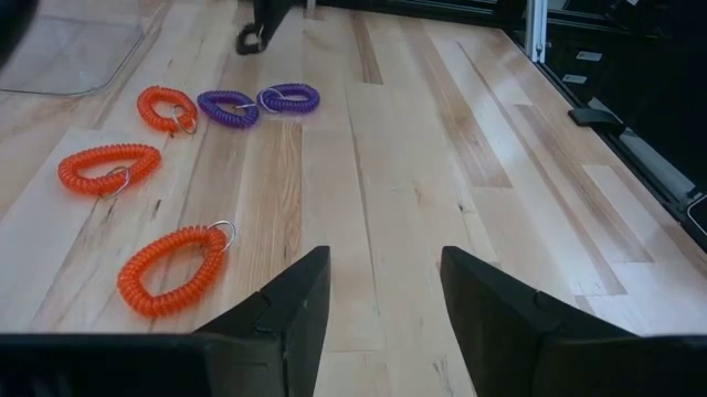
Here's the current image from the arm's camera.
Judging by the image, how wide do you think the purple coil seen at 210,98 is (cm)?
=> Roughly 5.4cm
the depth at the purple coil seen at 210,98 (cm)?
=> Roughly 31.9cm
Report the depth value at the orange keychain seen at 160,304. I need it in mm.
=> Roughly 189mm
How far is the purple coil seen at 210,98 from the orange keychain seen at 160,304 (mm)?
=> Roughly 199mm
